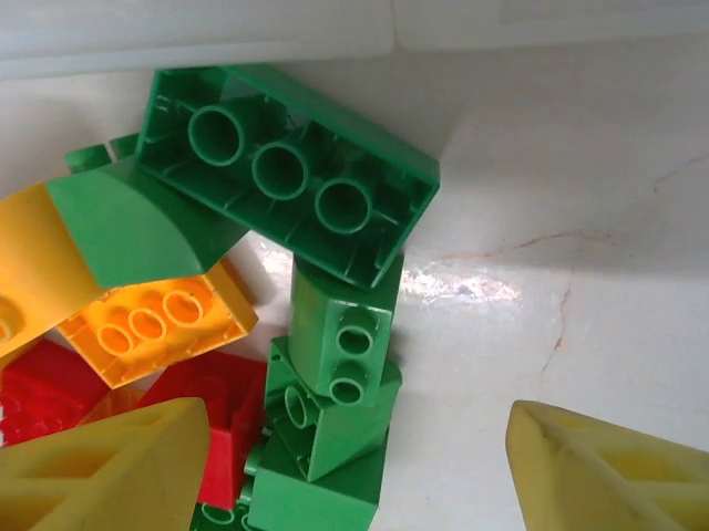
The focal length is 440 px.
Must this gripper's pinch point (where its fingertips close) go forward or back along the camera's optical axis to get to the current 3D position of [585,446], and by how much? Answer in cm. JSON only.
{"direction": "back", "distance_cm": 2.4}

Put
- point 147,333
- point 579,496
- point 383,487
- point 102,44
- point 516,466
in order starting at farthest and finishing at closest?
point 383,487, point 147,333, point 102,44, point 516,466, point 579,496

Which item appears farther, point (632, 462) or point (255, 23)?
point (255, 23)

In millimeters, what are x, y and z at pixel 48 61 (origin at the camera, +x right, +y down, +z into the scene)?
(-83, -56, 117)

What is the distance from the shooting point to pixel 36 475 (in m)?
0.06

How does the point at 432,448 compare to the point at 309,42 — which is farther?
the point at 432,448

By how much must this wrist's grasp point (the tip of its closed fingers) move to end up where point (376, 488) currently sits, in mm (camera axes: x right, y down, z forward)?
(6, 35, 39)

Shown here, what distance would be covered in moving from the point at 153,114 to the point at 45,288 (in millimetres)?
52

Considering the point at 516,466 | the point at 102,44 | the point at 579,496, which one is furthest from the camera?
the point at 102,44

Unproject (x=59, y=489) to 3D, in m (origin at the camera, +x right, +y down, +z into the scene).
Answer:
(-0.040, 0.031, 0.059)

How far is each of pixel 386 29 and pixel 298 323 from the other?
0.08 metres

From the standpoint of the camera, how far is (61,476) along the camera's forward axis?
0.07m

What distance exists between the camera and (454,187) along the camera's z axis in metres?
0.11

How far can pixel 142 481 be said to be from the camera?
6.7cm

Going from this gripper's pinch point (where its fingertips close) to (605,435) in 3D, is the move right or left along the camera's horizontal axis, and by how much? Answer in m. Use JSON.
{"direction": "right", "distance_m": 0.042}

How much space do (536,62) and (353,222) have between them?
0.179ft

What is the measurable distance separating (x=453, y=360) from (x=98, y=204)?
10.8 centimetres

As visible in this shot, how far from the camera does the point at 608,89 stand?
0.10 metres

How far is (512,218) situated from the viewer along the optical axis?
11.4 centimetres

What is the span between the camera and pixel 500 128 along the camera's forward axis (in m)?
0.10

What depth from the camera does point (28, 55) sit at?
11.8 cm

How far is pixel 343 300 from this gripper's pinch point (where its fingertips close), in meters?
0.03

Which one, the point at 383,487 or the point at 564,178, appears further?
the point at 383,487

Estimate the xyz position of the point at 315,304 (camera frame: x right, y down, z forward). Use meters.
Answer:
(-0.009, 0.010, 0.107)

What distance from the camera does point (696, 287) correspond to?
0.371ft

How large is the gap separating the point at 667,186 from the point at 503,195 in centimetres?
3.8

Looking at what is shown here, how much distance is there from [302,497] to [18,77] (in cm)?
14.7
